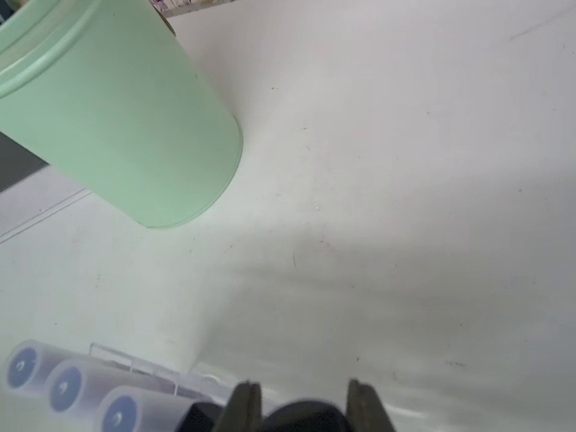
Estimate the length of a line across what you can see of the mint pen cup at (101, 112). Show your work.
Real span ≈ 15.4 cm
Opposite edges: (15, 12), (192, 218)
Apparent span = √((192 - 15)² + (218 - 12)²) = 272 px
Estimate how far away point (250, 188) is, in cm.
28.8
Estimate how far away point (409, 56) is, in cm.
29.5
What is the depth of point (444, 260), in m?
0.218
